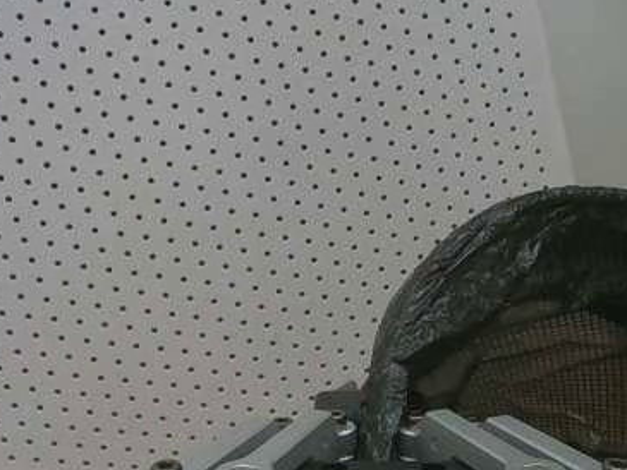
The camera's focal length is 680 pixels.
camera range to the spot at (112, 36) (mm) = 497
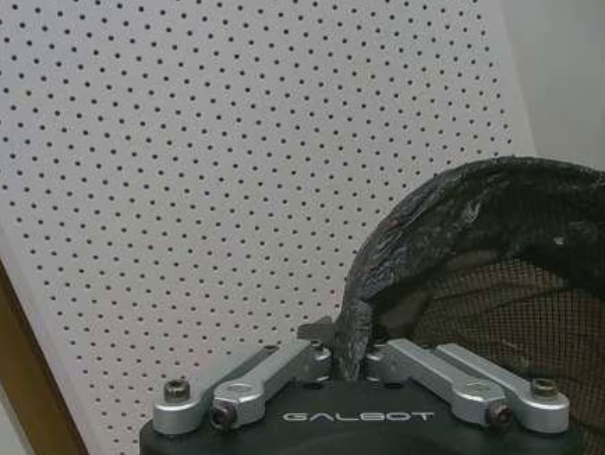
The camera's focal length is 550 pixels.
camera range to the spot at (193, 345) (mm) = 555
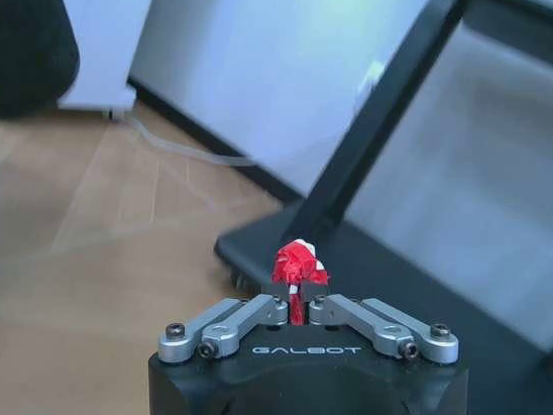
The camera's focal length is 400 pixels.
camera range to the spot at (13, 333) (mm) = 440
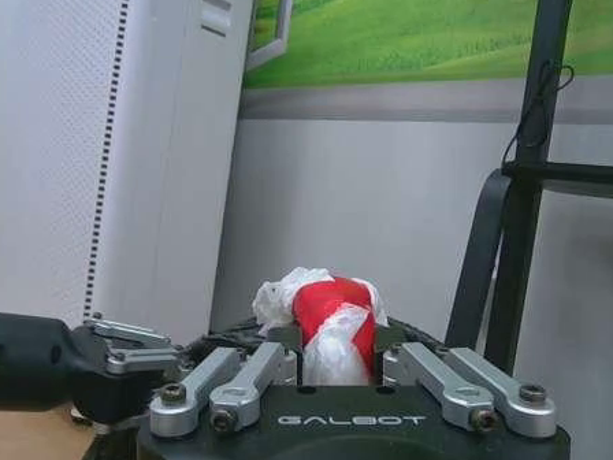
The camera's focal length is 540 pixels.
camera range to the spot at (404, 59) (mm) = 1174
